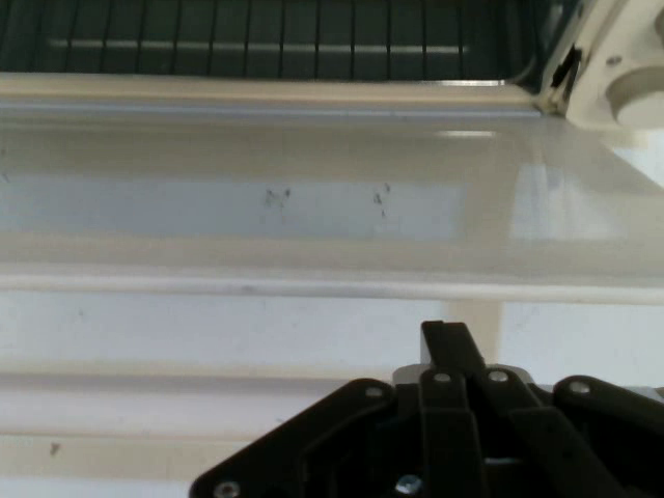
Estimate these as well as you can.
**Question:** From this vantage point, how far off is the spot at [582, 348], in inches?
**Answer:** The spot at [582, 348] sits about 15.5 inches away.

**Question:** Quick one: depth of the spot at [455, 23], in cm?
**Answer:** Approximately 42.5 centimetres.

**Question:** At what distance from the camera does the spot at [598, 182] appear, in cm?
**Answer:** 42.6 centimetres.

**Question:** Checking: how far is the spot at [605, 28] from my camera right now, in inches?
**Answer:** 12.6 inches from the camera.

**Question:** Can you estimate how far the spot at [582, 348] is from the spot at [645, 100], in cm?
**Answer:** Roughly 15.2 centimetres in a straight line.

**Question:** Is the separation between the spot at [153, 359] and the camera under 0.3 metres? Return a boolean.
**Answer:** false

